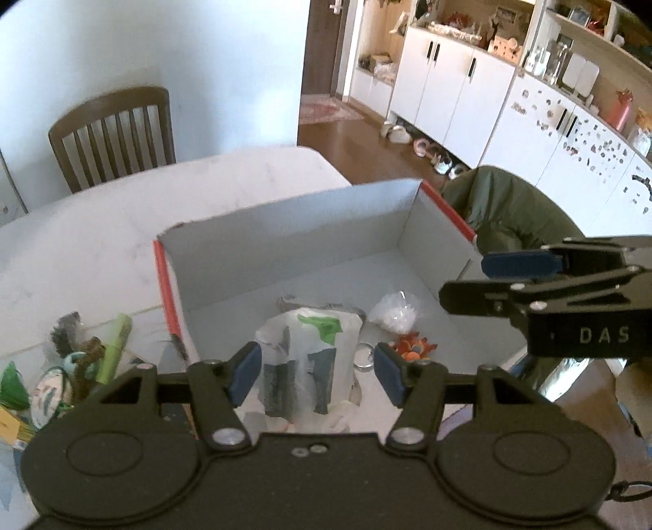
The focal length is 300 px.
Point (437, 37) is at a depth of 1.507 meters.
Point (170, 367) is at a depth of 0.264 meters.
In this image, the depth of point (185, 270) is roughly 0.260 meters.
